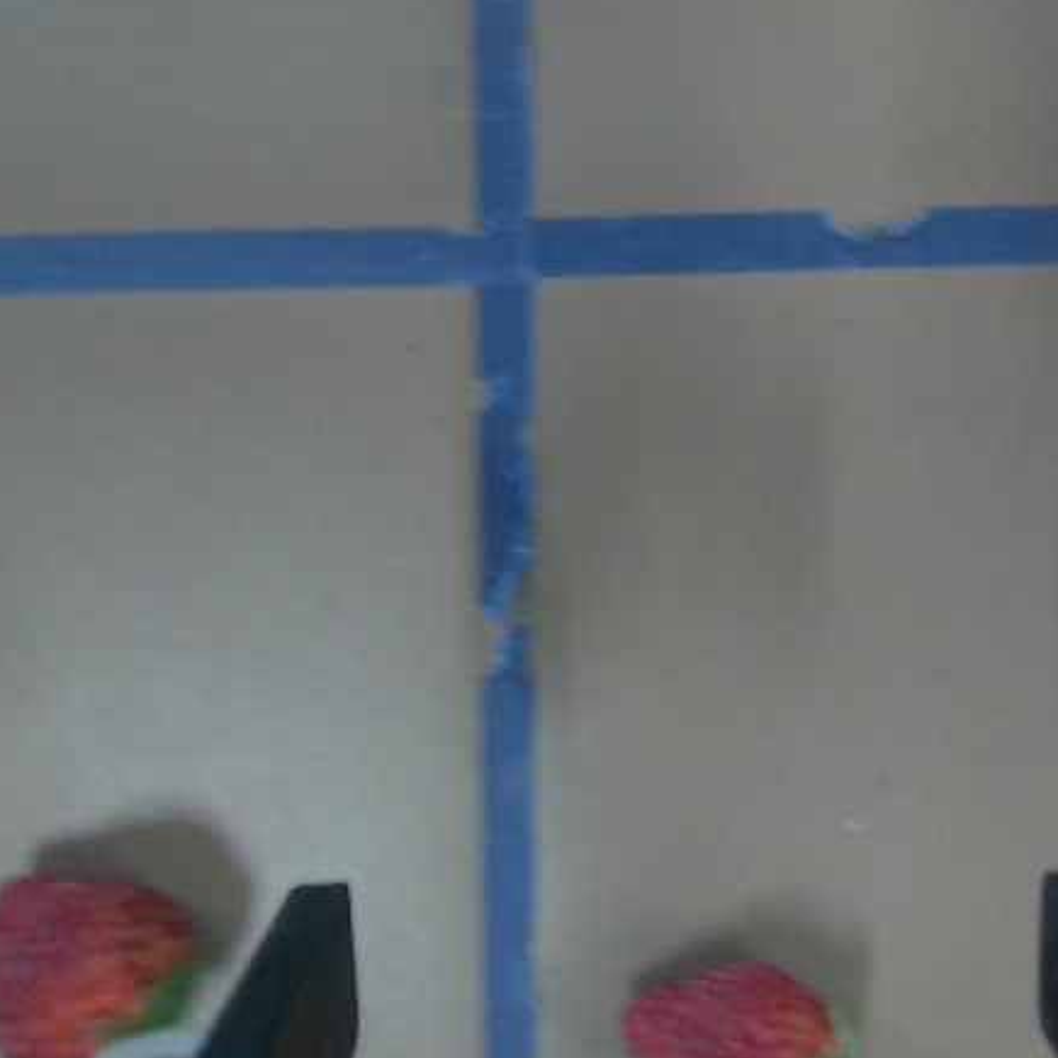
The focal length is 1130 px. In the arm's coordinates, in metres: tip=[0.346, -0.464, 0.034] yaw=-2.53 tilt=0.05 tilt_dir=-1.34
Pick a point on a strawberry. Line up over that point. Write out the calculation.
Strawberry: pixel (83, 954)
Where the gripper would land: (671, 813)
Error right in the image ≈ -0.098 m
Error up in the image ≈ -0.018 m
Image right, in the arm's axes = (cos(yaw), sin(yaw)) = (cos(-2.53), sin(-2.53)) = (-0.819, -0.574)
Image up, in the arm's axes = (-sin(yaw), cos(yaw)) = (0.574, -0.819)
Move = error right * image right + error up * image up = -0.098 * (-0.819, -0.574) + (-0.018) * (0.574, -0.819) = (0.070, 0.071) m
Target = tip + move = (0.346, -0.464) + (0.070, 0.071) = (0.416, -0.393) m
Length of the move = sqrt(0.070^2 + 0.071^2) = 0.100 m
Lined up before the move (within 0.02 m)? 0.100 >= 0.02, so no
